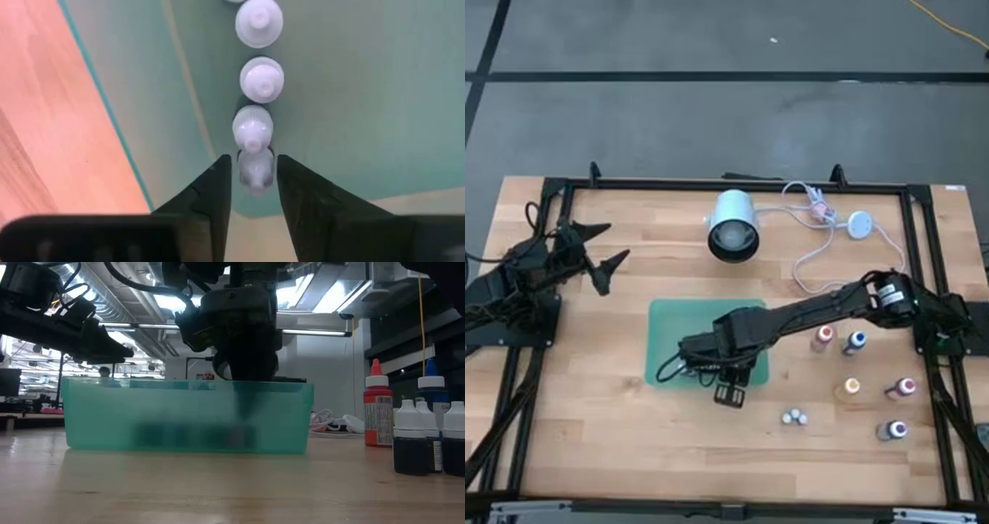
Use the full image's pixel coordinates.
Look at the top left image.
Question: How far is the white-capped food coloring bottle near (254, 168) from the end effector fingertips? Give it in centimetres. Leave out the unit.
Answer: 0.5

